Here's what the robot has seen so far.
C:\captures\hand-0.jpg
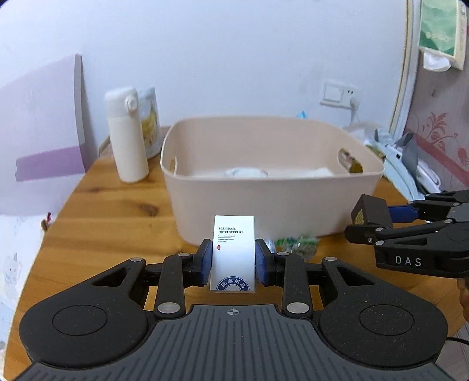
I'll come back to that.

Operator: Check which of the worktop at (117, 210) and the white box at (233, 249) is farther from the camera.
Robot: the worktop
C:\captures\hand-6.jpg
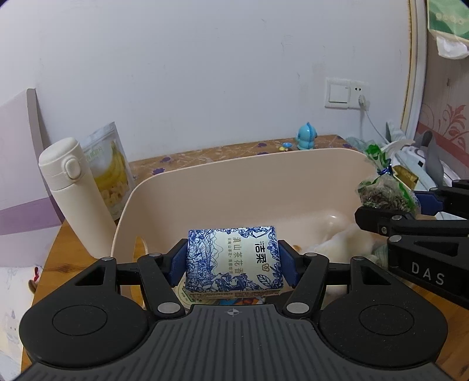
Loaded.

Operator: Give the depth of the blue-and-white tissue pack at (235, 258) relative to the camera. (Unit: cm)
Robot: 12.8 centimetres
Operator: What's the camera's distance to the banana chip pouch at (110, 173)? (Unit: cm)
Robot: 32.5 centimetres
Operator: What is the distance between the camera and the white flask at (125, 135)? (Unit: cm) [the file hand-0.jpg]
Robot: 33.4 centimetres
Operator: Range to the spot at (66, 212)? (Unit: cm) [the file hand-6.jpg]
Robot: 21.9 centimetres
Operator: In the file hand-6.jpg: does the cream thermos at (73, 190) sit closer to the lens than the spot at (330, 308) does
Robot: no
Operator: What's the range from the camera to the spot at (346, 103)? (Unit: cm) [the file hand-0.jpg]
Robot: 66.1 centimetres
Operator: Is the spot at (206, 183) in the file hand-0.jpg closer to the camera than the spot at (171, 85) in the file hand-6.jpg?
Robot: yes
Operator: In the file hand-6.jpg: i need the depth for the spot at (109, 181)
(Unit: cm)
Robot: 32.4 centimetres
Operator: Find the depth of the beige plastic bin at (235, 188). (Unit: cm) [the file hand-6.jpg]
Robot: 26.7 centimetres
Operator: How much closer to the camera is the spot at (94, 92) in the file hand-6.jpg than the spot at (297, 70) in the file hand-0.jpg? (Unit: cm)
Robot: 18.4 centimetres
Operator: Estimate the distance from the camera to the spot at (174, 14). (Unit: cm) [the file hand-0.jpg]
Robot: 44.0 centimetres
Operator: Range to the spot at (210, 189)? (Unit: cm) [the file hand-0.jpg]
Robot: 20.6 centimetres
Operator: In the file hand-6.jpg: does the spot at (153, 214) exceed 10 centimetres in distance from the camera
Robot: yes
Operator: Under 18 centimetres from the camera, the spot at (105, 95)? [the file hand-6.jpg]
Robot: no
